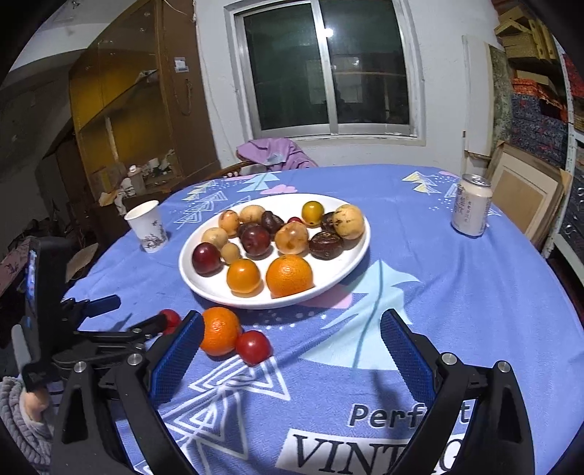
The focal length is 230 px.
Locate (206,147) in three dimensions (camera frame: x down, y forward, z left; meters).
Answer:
(-0.673, 1.291, 0.577)

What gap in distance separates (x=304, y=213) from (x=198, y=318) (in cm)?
25.8

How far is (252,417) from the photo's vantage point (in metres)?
0.138

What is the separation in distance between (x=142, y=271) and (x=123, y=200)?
121.6 cm

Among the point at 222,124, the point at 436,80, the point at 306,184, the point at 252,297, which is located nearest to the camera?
the point at 252,297

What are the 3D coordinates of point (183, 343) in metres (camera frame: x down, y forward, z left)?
(0.041, 0.084, 0.048)

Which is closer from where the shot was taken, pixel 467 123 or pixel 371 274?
pixel 371 274

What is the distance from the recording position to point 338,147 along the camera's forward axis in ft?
4.194

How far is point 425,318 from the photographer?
18.9cm

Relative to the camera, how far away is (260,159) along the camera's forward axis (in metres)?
1.124

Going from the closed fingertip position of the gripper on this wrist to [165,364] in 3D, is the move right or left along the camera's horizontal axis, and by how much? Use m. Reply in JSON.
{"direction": "left", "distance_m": 0.050}

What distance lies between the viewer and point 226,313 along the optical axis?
18.9 centimetres

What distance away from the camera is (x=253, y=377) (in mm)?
166

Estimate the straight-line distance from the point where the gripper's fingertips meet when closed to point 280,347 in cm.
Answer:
8.5

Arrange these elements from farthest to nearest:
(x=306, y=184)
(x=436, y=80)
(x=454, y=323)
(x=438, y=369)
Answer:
(x=436, y=80) → (x=306, y=184) → (x=454, y=323) → (x=438, y=369)

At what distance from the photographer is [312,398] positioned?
148 millimetres

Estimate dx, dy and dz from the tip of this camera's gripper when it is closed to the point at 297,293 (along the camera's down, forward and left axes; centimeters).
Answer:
(0.4, 7.7, -0.3)

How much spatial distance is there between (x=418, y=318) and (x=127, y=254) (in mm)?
499

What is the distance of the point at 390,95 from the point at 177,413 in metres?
1.639

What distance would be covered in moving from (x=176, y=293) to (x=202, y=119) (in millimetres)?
1358

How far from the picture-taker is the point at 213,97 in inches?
46.39

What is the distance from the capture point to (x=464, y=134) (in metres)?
0.964

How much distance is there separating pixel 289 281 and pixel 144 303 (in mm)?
217

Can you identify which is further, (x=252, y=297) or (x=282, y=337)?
(x=252, y=297)

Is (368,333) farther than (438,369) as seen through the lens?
Yes

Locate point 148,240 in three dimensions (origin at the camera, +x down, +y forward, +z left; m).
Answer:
(-0.016, 0.354, 0.269)

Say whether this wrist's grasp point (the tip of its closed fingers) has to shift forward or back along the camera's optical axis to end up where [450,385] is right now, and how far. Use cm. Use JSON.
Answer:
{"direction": "back", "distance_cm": 7.9}
